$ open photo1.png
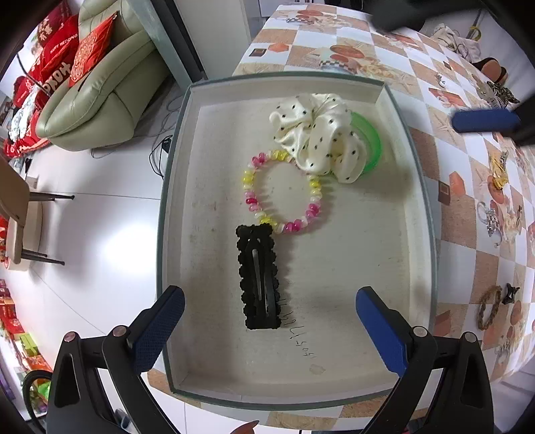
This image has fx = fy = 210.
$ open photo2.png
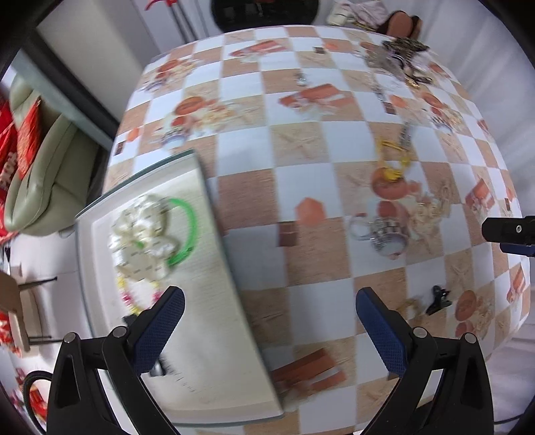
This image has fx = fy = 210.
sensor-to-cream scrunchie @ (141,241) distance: 0.18 meters
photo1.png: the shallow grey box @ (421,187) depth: 0.13 meters
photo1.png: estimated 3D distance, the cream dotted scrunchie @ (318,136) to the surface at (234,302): 0.14 meters
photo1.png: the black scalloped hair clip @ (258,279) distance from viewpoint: 0.15 meters
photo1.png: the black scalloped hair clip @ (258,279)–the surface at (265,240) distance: 0.03 meters
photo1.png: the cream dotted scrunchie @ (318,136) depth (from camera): 0.12 meters
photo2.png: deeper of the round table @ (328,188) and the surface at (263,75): the surface at (263,75)
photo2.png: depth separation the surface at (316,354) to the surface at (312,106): 0.06 meters
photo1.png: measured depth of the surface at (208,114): 0.20 meters
